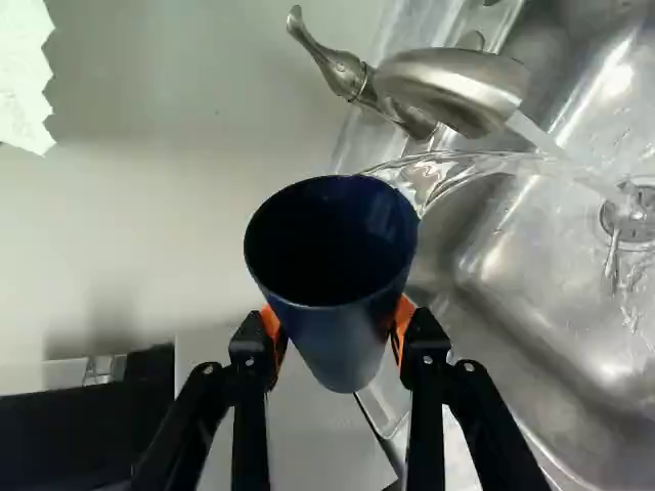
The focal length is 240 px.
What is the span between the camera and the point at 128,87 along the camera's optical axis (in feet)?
0.975

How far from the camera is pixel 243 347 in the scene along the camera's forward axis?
4.74 inches

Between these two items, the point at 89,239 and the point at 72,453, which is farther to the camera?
the point at 89,239

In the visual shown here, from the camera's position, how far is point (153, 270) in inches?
17.21

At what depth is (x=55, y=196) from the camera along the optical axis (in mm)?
320

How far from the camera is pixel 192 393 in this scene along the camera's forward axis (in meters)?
0.108

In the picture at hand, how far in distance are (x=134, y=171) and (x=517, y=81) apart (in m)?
0.448

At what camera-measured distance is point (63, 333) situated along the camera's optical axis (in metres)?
0.421

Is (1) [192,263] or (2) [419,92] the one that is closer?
(2) [419,92]

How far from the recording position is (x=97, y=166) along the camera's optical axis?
1.064 feet

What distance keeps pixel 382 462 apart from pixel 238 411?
0.410 m

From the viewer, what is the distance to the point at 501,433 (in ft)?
0.297

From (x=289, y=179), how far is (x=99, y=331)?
457 millimetres

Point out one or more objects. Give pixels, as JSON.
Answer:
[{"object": "jagged-edged white paper", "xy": [20, 77]}, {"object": "dark blue tapered cup", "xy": [343, 349]}]

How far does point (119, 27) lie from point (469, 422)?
48.3cm

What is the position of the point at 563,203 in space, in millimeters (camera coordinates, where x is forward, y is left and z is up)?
(420, -395, 92)

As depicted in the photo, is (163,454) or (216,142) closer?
(163,454)

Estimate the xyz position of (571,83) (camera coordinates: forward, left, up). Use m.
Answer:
(0.387, -0.386, 0.283)
